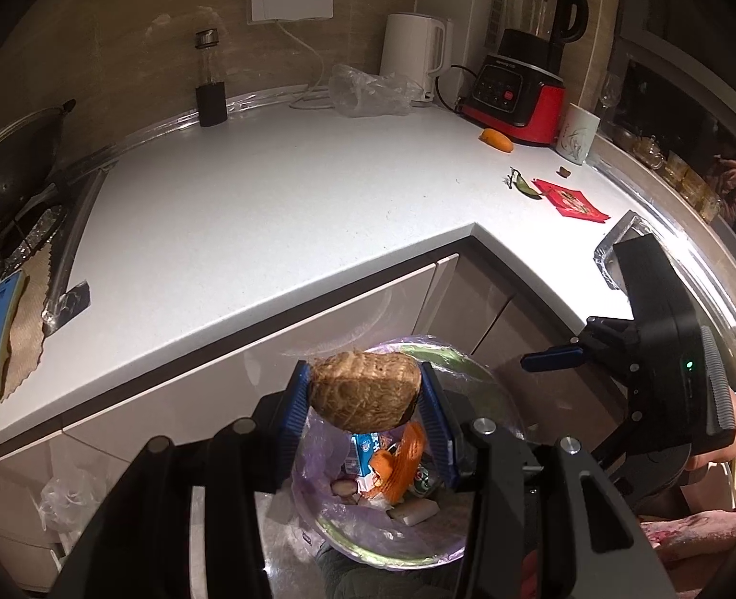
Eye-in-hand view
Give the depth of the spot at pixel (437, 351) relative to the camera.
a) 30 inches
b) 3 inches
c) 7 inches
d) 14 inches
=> d
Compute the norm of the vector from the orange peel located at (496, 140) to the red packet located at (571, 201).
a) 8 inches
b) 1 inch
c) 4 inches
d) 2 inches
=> a
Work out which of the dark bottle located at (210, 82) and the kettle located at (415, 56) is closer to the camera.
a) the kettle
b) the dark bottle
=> b
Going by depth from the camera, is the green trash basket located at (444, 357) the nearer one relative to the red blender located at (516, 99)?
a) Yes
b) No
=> a
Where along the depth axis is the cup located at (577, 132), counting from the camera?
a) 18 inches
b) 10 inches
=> a
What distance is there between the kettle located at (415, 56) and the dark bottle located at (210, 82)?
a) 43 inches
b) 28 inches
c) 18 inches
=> c
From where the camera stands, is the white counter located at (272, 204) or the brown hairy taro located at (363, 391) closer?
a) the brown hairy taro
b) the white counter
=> a
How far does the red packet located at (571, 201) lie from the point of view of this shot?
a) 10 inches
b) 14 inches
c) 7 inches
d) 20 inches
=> b
